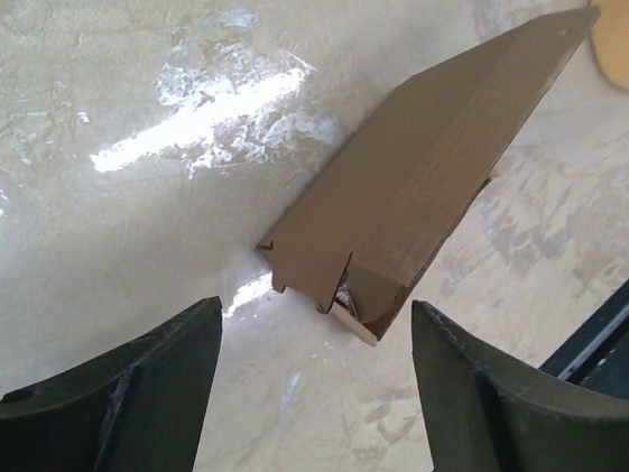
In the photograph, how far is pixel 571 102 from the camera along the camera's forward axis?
0.34 metres

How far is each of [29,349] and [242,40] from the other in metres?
0.18

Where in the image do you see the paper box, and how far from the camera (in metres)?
(422, 177), 0.146 metres

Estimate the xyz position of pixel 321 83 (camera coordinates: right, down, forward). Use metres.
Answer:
(0.004, -0.087, 0.248)

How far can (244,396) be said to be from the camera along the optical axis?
0.788 ft

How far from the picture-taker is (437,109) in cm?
17.6

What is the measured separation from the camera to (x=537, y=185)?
1.063 feet

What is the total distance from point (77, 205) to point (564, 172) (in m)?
0.34

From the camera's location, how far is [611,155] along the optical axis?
1.180 feet

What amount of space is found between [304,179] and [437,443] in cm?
16.7

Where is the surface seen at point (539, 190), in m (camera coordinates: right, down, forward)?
(0.173, -0.035, 0.325)

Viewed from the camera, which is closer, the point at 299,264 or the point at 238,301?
the point at 299,264

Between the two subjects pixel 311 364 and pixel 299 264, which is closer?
pixel 299 264

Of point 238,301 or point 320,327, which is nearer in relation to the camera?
point 238,301

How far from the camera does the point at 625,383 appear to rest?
37.7 centimetres

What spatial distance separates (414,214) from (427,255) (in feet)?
0.06

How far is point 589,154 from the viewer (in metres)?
0.35

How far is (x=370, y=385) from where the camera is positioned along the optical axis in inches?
10.73
